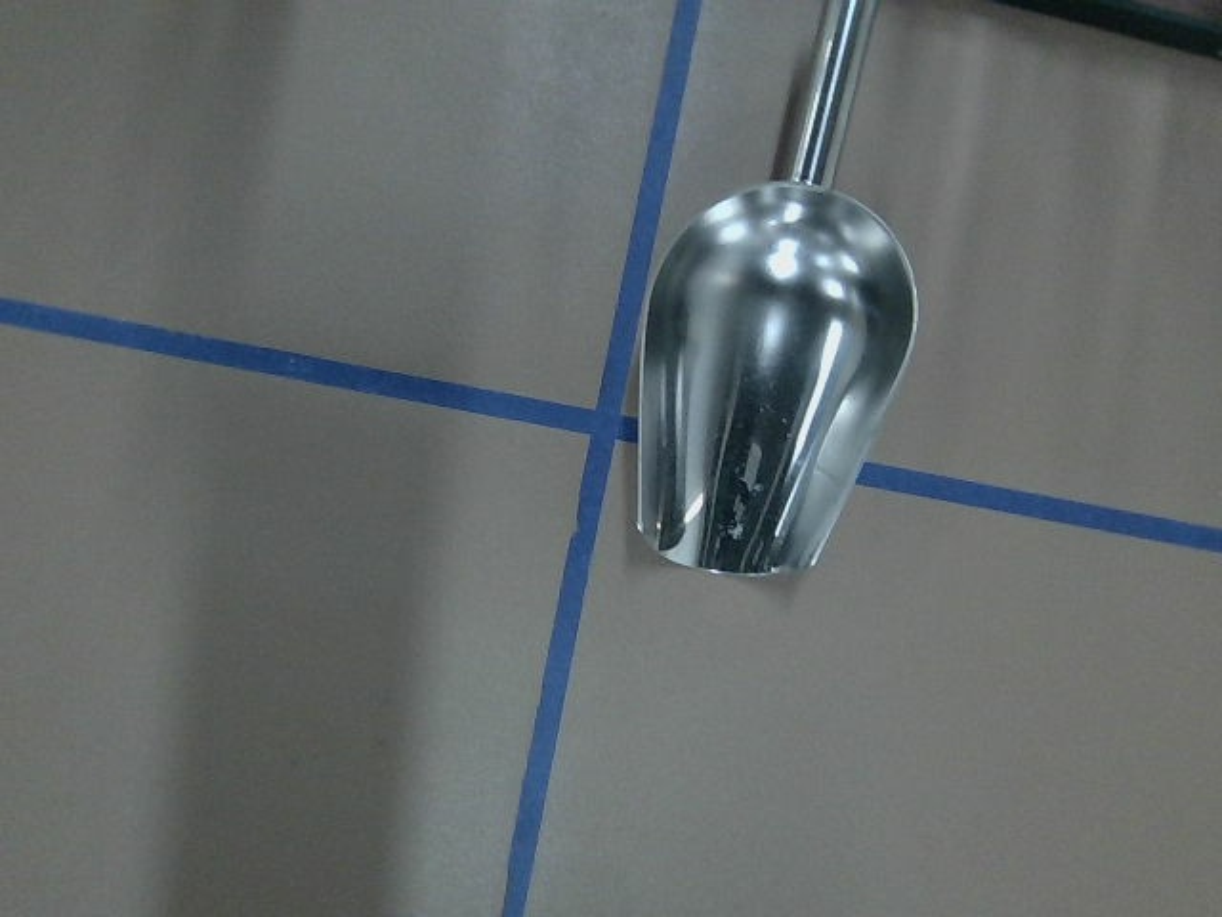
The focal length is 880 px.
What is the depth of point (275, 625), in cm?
33.9
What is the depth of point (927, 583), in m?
0.359
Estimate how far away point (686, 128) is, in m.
0.352
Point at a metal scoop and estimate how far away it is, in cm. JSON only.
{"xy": [783, 300], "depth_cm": 31.7}
